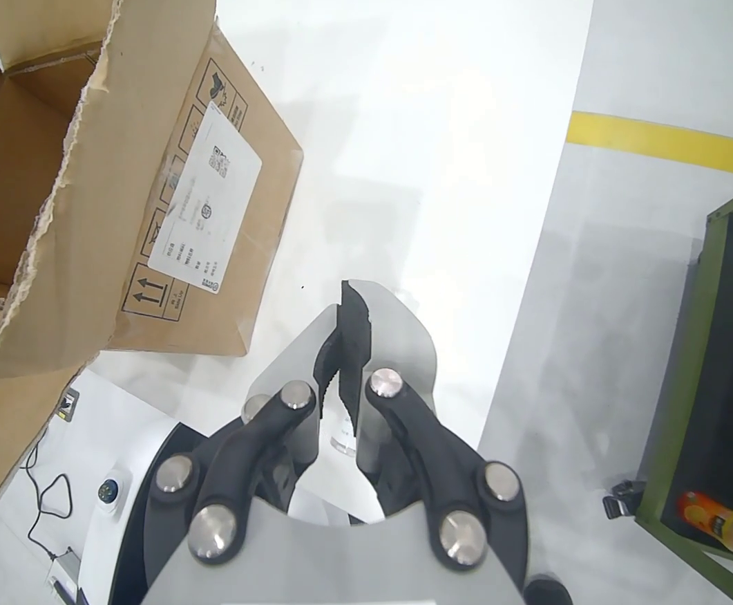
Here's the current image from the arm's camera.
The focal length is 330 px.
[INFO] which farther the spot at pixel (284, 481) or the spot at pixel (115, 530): spot at pixel (115, 530)
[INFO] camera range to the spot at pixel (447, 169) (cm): 32.2
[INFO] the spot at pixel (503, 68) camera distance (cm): 32.8
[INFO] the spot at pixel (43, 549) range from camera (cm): 102.3
